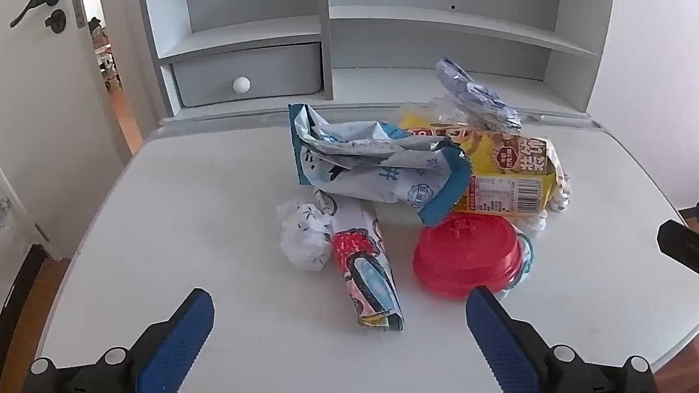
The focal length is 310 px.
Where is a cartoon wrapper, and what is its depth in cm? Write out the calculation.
Position in the image: (359, 250)
Opposite edges: (339, 267), (385, 252)
Apparent span = √((385 - 339)² + (267 - 252)²) = 48 px
Physical span ≈ 3.3 cm
Depth = focal length × physical span / apparent span = 310 × 3.3 / 48 = 21.3 cm
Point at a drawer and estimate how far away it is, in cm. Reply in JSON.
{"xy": [288, 68], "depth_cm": 41.8}
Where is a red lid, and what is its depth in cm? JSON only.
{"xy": [469, 252], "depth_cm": 19.8}
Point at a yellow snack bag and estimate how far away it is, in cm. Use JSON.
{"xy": [517, 172], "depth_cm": 20.2}
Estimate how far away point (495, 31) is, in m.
0.36
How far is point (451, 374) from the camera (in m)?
0.17
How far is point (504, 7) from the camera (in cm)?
44.5
